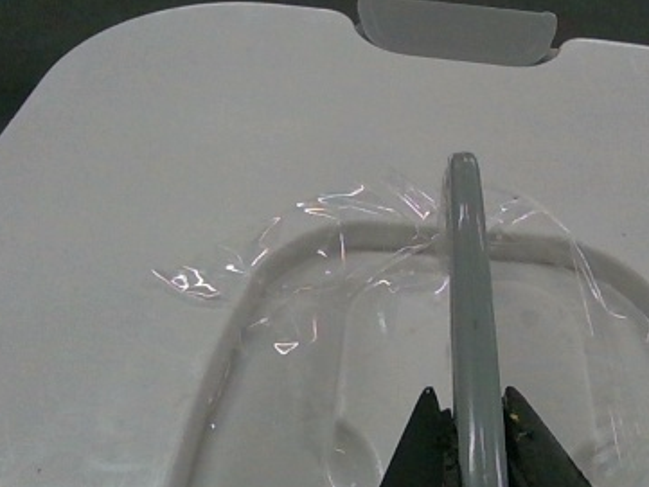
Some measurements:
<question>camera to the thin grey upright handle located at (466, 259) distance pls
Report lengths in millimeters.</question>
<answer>The depth is 105 mm.</answer>
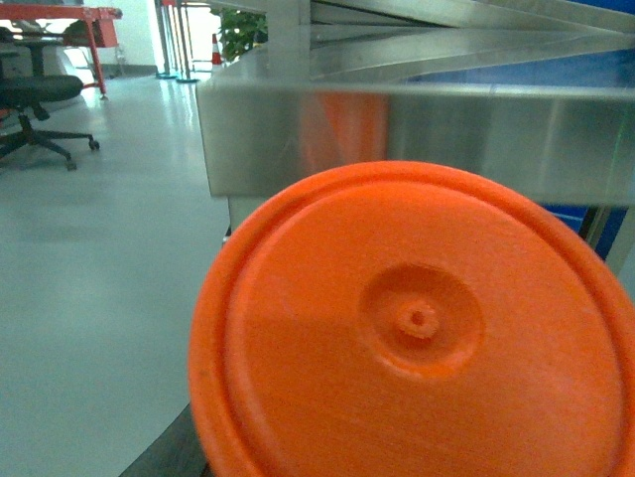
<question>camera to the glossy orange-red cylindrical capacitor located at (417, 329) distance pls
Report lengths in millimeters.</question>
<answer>The depth is 73 mm.</answer>
